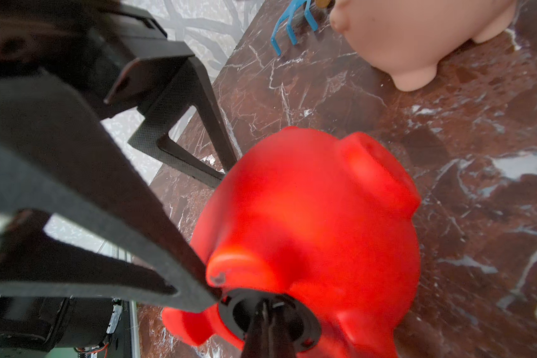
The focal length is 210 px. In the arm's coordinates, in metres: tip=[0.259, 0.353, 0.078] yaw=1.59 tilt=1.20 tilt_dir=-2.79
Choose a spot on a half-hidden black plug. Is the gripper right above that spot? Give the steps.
Half-hidden black plug: pixel (301, 330)
Going straight down, the gripper lands at: (267, 311)
Gap right in the picture ≈ 0.015 m
Gap up in the picture ≈ -0.007 m
Picture right, in the arm's axes = (cos(yaw), sin(yaw)) = (cos(1.59), sin(1.59)) = (-0.019, 1.000)
Picture up, in the arm's axes = (-sin(yaw), cos(yaw)) = (-1.000, -0.019)
Move = gap right · picture right + gap up · picture up = 0.015 · (-0.019, 1.000) + (-0.007) · (-1.000, -0.019) = (0.007, 0.015) m
Goal = tip + move = (0.259, 0.353) + (0.007, 0.015) = (0.266, 0.368) m
Distance to move = √(0.007² + 0.015²) = 0.017 m
Lined up (within 0.02 m)? 0.017 < 0.02, so yes
